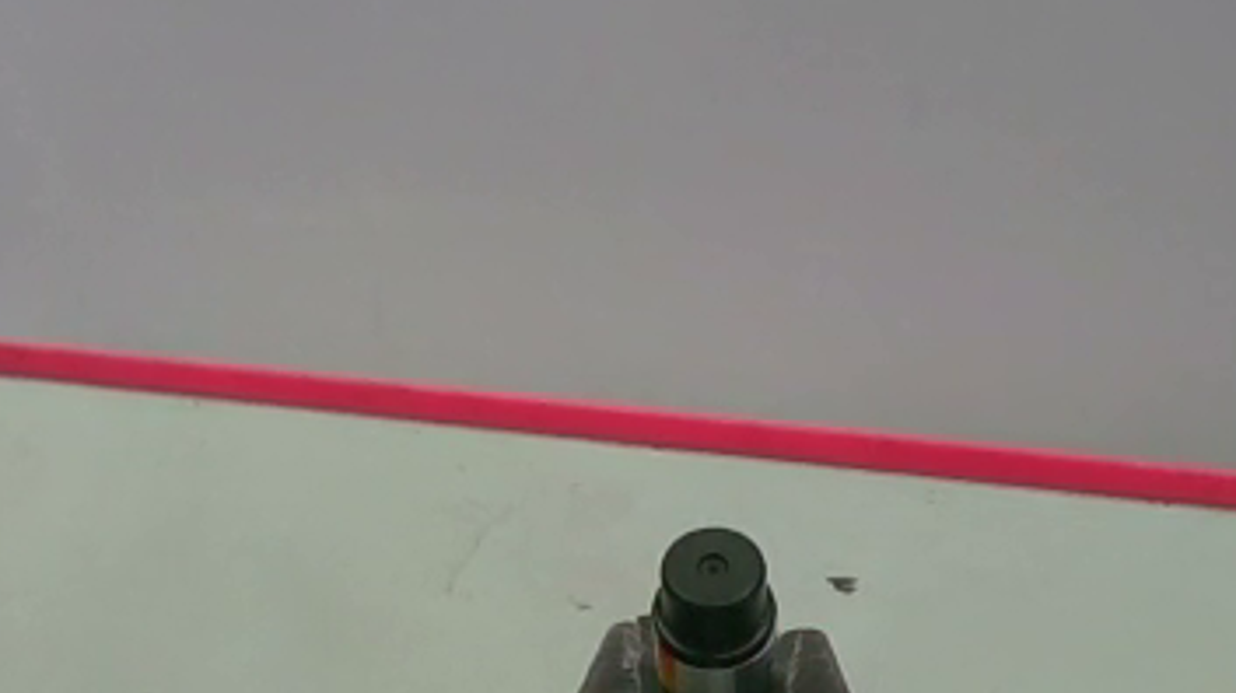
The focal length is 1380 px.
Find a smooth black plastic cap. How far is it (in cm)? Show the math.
Position in the image: (719, 607)
Endpoints: (716, 530), (716, 666)
Apparent size = 666 - 530 = 136 px
Real size ~ 1.3 cm
Distance from the camera = focal length * real size / apparent size = 1380 * 1.3 / 136 = 13.2 cm
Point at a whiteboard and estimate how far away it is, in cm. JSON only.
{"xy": [141, 631], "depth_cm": 23.0}
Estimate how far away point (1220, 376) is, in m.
0.616
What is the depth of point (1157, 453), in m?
0.641
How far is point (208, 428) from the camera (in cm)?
23.2
